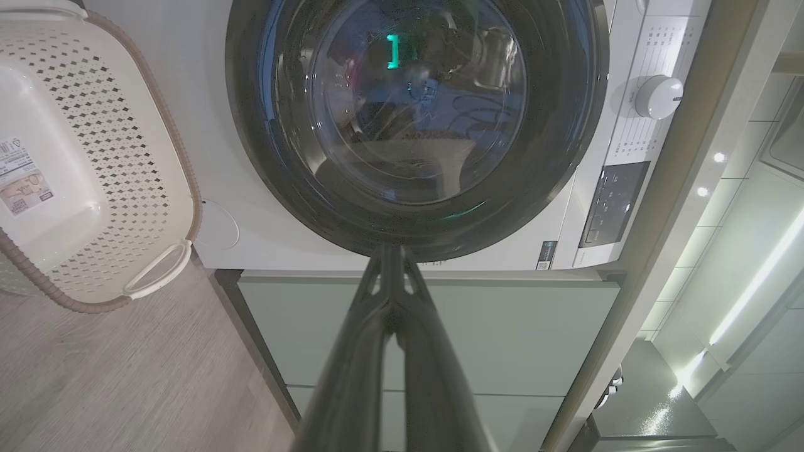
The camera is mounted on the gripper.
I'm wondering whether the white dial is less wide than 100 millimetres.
Yep.
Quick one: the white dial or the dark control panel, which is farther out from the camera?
The dark control panel is the farther one.
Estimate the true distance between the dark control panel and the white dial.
Roughly 176 millimetres in a straight line.
